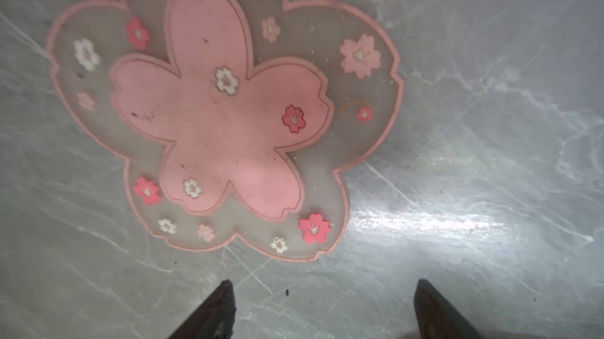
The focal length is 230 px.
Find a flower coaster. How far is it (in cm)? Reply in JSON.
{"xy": [239, 89], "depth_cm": 10.1}
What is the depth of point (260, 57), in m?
0.095
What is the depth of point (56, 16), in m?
0.098
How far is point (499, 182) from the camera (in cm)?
10.5
